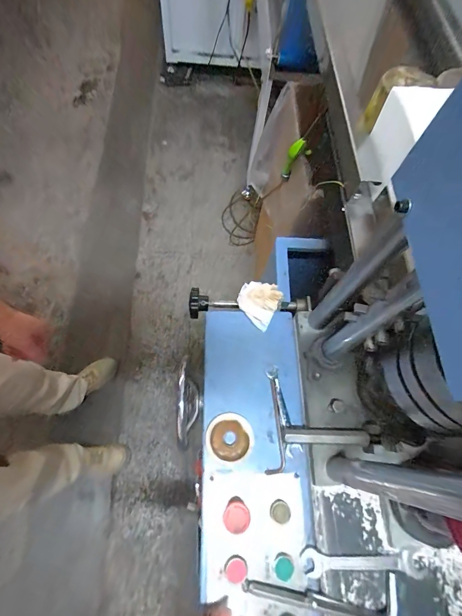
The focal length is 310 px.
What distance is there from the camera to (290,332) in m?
0.561

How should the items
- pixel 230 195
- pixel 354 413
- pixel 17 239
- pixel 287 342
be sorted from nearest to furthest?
1. pixel 354 413
2. pixel 287 342
3. pixel 17 239
4. pixel 230 195

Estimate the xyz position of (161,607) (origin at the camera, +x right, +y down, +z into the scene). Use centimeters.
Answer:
(-22.2, 96.0, 99.8)

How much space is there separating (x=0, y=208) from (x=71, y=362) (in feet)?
2.497

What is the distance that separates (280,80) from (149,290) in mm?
969

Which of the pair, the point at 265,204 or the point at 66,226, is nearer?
the point at 265,204

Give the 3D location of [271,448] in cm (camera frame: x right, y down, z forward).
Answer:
(6.4, 22.3, 49.5)

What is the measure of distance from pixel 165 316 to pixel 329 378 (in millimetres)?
987

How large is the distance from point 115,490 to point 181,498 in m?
0.242

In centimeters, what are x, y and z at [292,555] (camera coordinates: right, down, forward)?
(8.6, 34.5, 43.3)

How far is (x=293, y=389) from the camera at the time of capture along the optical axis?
1.746 feet

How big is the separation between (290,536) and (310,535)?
0.031 m

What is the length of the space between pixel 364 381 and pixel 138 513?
41.05 inches

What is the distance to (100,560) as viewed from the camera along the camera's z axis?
1057mm

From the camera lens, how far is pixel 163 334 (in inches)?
53.14

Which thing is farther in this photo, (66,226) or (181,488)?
(66,226)

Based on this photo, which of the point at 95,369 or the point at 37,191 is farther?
the point at 37,191

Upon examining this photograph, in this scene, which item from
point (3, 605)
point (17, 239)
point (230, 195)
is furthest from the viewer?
point (230, 195)

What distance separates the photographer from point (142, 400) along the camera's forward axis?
1.217 m

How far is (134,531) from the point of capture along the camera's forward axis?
3.595 ft

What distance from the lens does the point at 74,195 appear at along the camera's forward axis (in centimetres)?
152.7

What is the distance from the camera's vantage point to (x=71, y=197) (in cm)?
152.2

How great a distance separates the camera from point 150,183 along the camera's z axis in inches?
64.00
